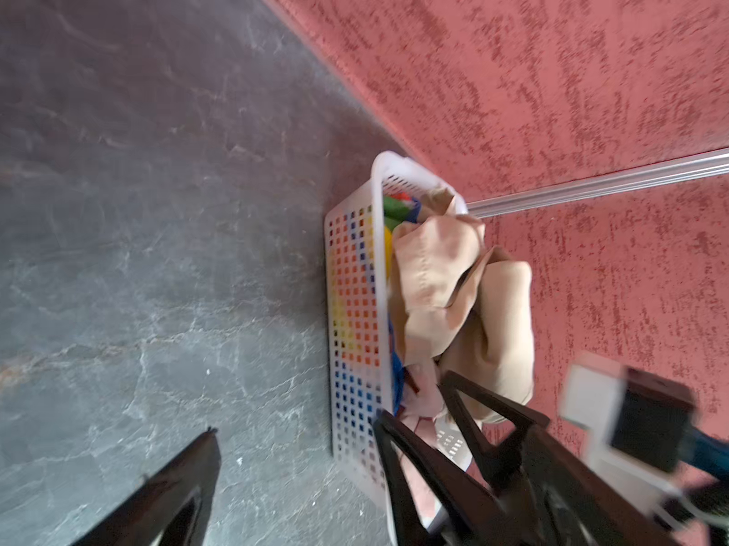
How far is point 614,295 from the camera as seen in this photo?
630 mm

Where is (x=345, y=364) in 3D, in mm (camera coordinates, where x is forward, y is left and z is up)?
(326, 20, -90)

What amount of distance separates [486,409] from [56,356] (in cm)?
29.4

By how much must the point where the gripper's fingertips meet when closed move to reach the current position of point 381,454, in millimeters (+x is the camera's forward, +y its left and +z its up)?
(90, -9, -52)

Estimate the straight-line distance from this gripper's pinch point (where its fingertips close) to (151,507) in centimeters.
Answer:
5.5

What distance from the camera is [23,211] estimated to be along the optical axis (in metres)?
0.176

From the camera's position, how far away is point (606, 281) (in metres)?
0.642

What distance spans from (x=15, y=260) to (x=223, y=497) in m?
0.209

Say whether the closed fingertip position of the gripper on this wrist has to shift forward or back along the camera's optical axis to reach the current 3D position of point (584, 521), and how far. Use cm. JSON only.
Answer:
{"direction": "back", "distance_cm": 2.6}

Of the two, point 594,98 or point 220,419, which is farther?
point 594,98

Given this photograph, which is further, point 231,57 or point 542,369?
point 542,369

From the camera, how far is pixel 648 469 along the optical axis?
128 mm

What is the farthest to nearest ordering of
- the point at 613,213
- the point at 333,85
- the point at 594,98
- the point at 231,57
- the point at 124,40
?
1. the point at 613,213
2. the point at 594,98
3. the point at 333,85
4. the point at 231,57
5. the point at 124,40

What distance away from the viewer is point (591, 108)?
46.9 centimetres

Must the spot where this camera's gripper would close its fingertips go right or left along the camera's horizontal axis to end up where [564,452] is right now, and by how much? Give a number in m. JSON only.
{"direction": "right", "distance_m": 0.051}

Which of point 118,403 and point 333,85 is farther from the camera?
point 333,85

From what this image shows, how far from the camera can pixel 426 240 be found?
27.5 cm

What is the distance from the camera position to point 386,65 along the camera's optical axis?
1.394 ft

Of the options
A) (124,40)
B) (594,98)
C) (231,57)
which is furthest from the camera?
(594,98)

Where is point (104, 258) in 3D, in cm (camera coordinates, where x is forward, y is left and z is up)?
(20.3, 16.9, 0.9)

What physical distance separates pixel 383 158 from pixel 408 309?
0.453 feet

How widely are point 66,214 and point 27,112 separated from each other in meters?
0.055

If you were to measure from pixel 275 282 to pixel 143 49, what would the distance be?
0.196 metres

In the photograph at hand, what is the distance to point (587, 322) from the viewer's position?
25.58 inches

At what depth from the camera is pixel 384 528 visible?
1.391 feet

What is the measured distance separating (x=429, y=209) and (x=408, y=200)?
27mm

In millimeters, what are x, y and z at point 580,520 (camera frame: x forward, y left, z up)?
(70, -50, -54)
